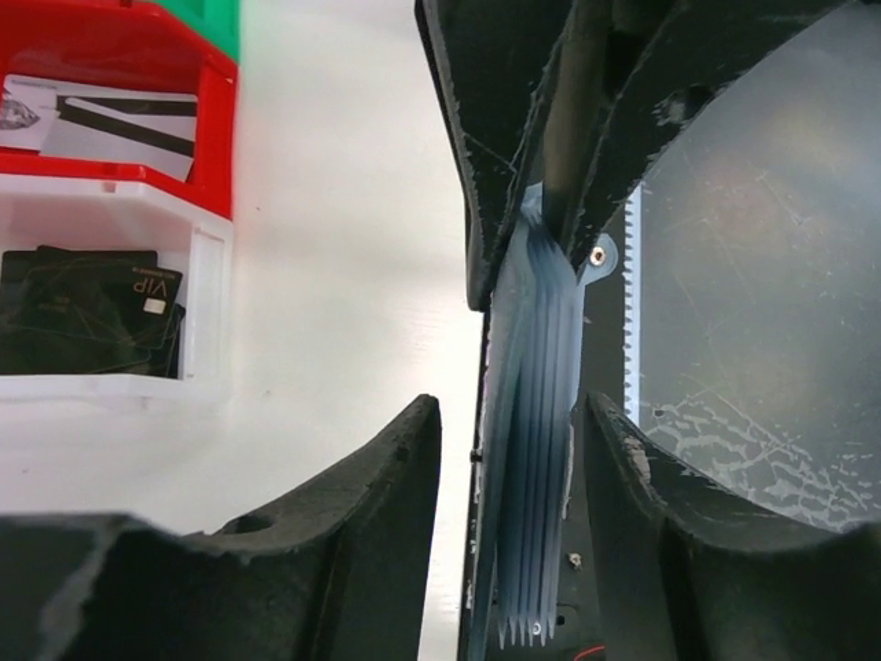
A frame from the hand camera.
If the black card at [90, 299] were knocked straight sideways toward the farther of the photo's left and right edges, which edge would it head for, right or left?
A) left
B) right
B
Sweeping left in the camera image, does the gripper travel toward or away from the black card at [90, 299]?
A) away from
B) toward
B
